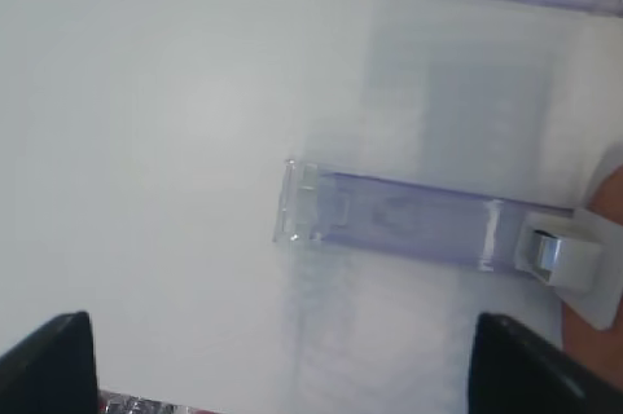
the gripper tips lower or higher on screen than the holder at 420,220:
lower
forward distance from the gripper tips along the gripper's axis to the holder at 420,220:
15.6 cm
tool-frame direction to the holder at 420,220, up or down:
down
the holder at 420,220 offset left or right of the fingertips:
right: 6.5 cm
